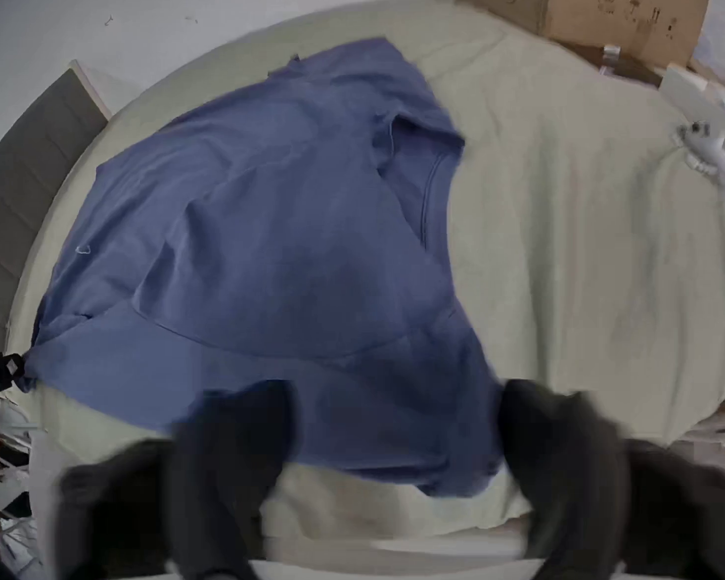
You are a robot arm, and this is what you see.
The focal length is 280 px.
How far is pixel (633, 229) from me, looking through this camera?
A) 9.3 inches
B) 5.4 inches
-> B
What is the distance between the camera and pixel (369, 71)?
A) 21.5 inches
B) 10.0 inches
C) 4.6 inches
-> B
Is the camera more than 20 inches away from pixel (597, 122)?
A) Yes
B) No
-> B
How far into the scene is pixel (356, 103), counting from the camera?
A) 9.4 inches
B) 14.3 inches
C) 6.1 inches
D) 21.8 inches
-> A
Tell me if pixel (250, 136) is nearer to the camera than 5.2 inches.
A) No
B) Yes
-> A
